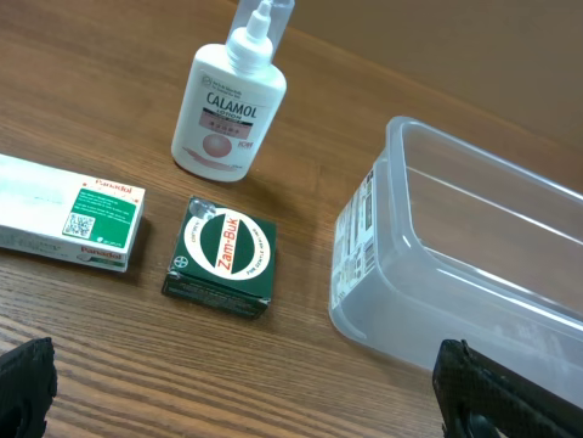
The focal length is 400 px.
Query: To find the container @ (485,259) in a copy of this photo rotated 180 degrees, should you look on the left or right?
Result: left
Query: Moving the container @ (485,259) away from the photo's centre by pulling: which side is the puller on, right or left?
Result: right
